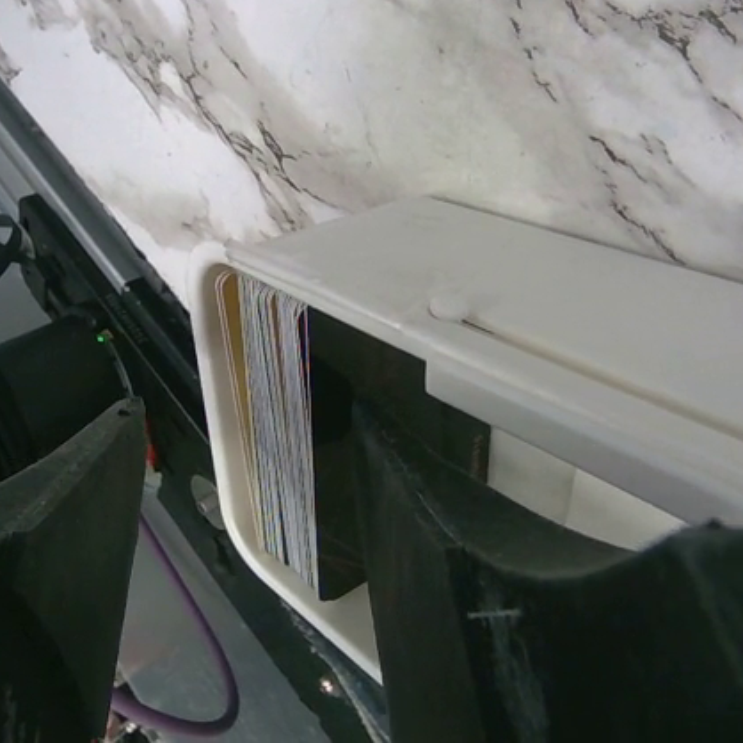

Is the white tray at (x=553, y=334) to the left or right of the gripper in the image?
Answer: Right.
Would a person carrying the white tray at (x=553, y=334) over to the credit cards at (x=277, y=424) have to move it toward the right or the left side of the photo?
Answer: Left.
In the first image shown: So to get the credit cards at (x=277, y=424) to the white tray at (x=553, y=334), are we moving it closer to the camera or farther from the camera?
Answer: Closer.
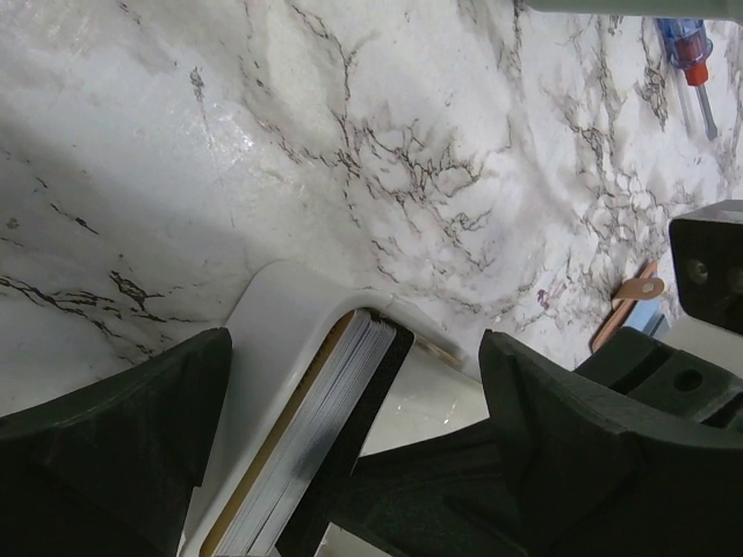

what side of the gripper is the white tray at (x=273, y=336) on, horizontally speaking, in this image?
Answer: Left.
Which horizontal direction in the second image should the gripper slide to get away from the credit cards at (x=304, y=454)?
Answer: Right.
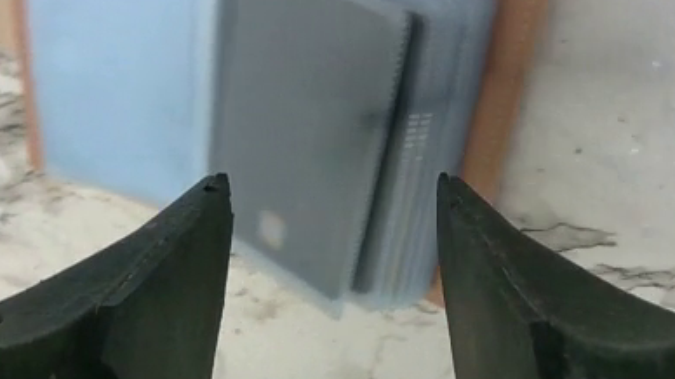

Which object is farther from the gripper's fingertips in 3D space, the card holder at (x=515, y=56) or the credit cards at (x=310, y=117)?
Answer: The card holder.
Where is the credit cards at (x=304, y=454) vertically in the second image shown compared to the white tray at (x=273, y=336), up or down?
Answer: Down.
